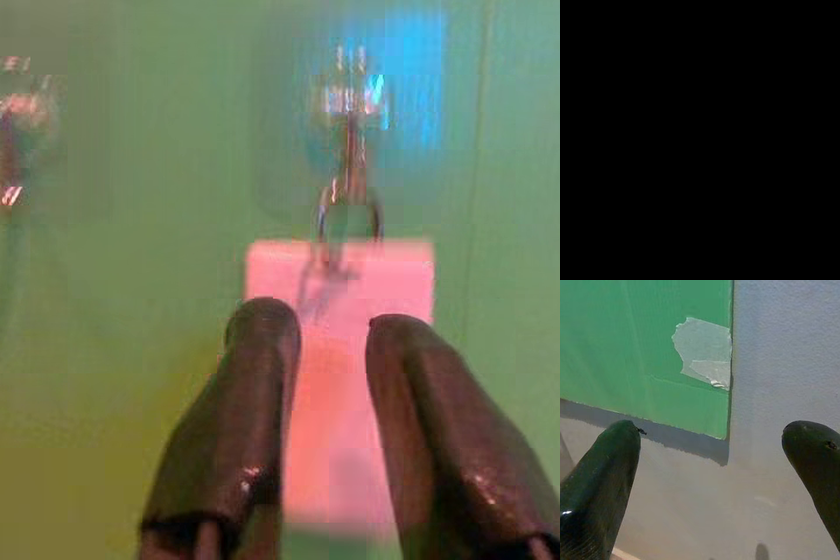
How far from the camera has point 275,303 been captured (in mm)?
117

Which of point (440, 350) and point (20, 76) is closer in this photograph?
point (440, 350)

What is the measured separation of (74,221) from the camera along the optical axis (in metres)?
0.134

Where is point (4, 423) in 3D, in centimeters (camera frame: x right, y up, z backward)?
(-7.9, -4.2, -13.9)

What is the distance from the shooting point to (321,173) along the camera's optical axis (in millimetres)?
134

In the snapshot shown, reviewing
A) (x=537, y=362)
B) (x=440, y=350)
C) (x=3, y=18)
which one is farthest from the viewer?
(x=537, y=362)

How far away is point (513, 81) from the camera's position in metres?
0.135

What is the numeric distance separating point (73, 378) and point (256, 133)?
0.288ft

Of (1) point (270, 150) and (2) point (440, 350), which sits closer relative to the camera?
(2) point (440, 350)

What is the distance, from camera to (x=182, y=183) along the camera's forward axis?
5.28 inches

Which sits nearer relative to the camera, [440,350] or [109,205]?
[440,350]

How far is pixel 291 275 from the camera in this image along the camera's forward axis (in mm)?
131

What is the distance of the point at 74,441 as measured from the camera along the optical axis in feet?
0.461

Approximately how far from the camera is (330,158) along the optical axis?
5.27 inches

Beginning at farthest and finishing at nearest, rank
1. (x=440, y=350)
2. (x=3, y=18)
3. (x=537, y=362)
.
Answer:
(x=537, y=362)
(x=3, y=18)
(x=440, y=350)

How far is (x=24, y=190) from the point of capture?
0.434 ft

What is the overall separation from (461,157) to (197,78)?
3.07 inches

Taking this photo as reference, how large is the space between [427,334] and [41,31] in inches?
4.92

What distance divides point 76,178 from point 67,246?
1.9 centimetres

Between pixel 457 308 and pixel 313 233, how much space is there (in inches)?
1.95

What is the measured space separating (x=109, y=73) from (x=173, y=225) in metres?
0.044

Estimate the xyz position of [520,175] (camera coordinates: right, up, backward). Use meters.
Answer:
(0.071, 0.031, -0.139)

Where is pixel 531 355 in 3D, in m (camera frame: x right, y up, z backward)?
(0.079, -0.024, -0.146)
